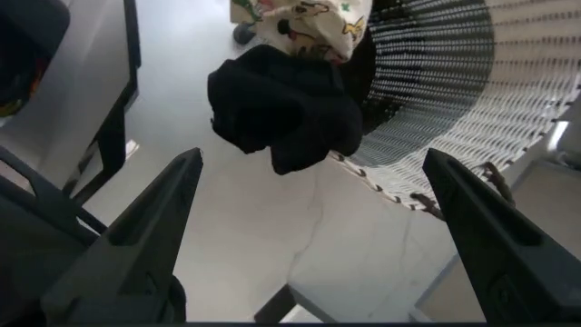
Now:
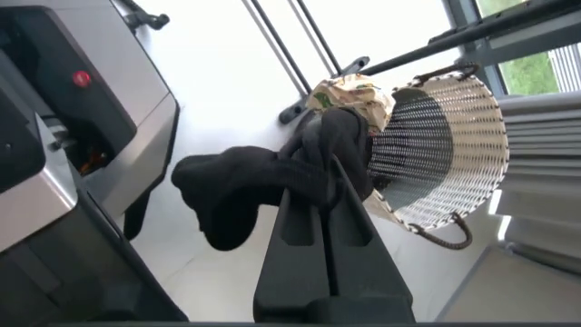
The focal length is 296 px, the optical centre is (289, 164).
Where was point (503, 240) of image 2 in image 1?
[554, 149]
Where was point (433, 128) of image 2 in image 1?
[463, 20]
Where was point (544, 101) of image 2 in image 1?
out of view
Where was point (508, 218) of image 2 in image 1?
[565, 124]
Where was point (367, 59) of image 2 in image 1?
out of view
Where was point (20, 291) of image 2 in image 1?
out of view
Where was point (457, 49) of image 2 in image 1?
out of view
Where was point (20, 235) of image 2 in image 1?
out of view
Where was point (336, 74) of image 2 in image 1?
out of view
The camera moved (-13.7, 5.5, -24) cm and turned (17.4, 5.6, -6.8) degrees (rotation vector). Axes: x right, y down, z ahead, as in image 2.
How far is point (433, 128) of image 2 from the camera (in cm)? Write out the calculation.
Same point in image 1: (463, 20)
Lens distortion: small
With the camera's turn undone = (463, 20) rotated by (-17.4, -5.6, 6.8) degrees = (423, 140)
Disparity in y = 140 - 128 = 12 px
Pixels from centre = 140 - 164 = -24 px
Depth = (focal length × move down - pixels from centre × move ahead) / disparity = (296 × 5.5 - (-24) × (-24)) / 12 = (1628 - 576) / 12 = 1052 / 12 = 87.7 cm
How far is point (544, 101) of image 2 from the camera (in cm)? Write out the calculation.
Same point in image 1: out of view, so can't triangulate
Estimated depth ≈ 100.5 cm
